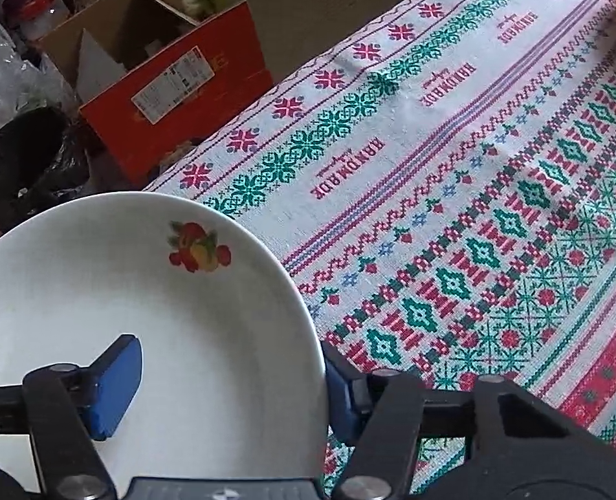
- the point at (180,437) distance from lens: 14 cm
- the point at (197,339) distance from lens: 15 cm
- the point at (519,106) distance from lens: 21 cm
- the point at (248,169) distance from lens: 22 cm
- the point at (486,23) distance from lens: 24 cm
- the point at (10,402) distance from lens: 8 cm
